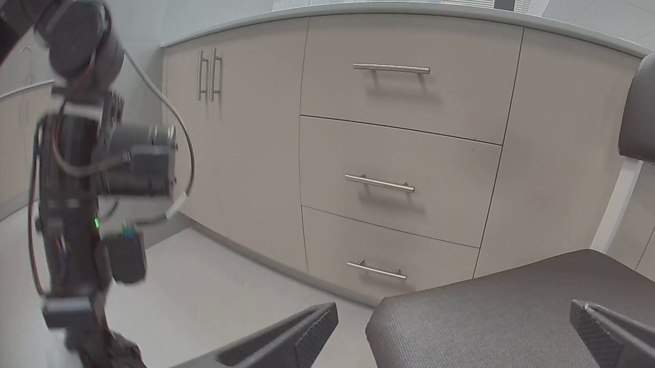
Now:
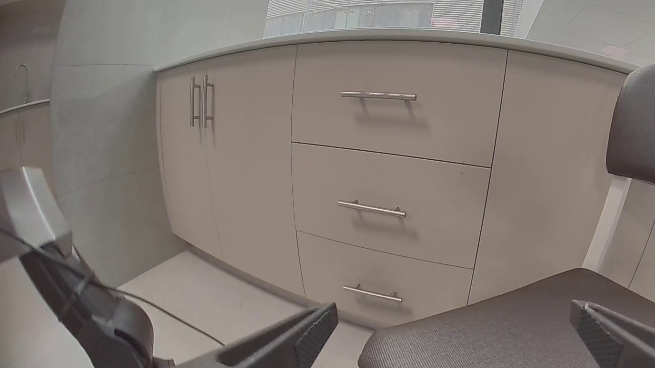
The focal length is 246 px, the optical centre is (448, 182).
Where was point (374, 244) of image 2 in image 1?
[381, 220]
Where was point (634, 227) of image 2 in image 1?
[642, 213]
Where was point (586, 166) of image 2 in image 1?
[597, 148]
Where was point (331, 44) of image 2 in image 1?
[343, 17]
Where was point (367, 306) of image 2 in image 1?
[370, 283]
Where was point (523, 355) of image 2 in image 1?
[536, 326]
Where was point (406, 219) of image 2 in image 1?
[414, 194]
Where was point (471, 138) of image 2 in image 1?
[484, 114]
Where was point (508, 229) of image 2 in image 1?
[516, 208]
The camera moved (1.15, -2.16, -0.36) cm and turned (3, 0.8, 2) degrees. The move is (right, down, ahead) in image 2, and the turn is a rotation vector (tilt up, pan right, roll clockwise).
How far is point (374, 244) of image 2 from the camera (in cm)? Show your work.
In image 1: (381, 220)
Lens distortion: small
With the camera's turn undone = (381, 220) rotated by (-3, -0.8, -2) degrees = (378, 236)
Parallax in y = 236 - 244 = -8 px, too small to triangulate
Estimated depth ≈ 53.6 cm
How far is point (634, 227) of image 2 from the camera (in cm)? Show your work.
In image 1: (642, 213)
Lens distortion: too large to triangulate
Estimated depth ≈ 44.8 cm
